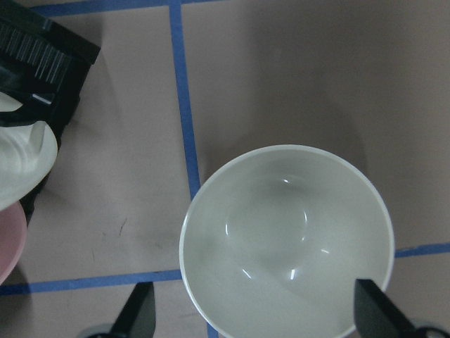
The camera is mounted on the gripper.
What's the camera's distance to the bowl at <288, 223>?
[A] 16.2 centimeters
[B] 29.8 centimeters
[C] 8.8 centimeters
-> [B]
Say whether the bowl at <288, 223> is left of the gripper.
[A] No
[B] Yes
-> [A]
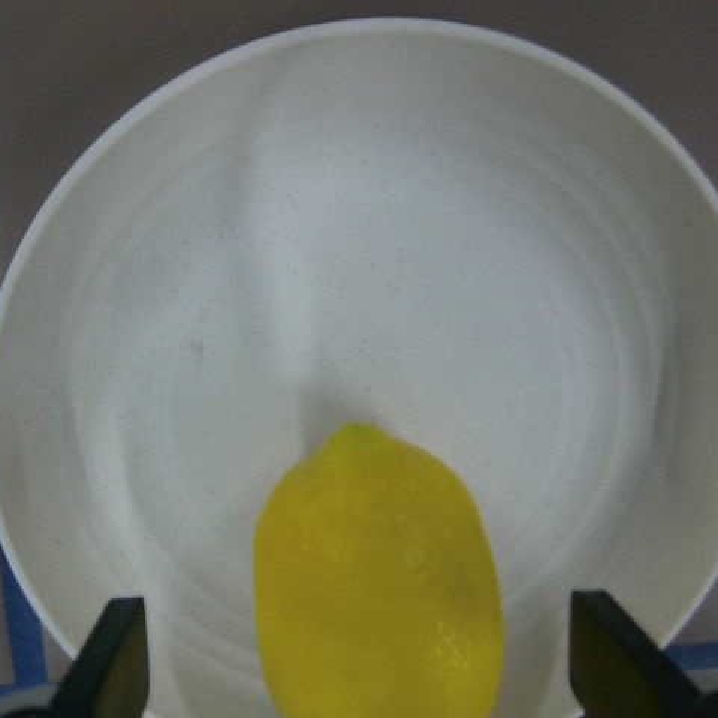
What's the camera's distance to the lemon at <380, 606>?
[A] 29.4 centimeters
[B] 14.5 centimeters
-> [B]
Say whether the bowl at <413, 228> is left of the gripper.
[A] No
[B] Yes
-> [A]
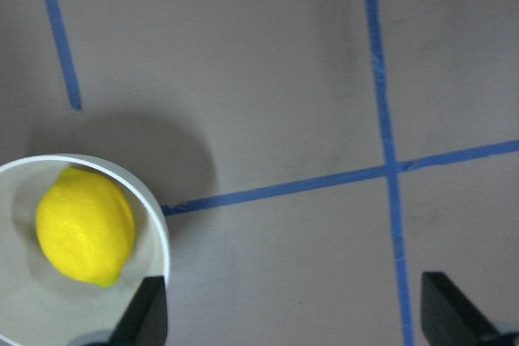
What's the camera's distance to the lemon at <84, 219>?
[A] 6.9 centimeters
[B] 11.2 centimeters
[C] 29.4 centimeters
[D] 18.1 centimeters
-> [C]
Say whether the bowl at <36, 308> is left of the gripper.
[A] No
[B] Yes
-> [B]
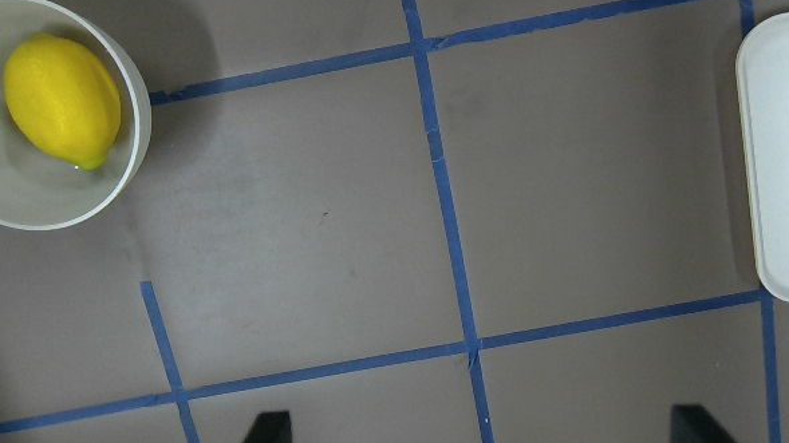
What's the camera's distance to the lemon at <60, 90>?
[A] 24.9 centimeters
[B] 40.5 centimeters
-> [B]
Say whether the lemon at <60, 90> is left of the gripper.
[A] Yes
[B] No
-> [A]
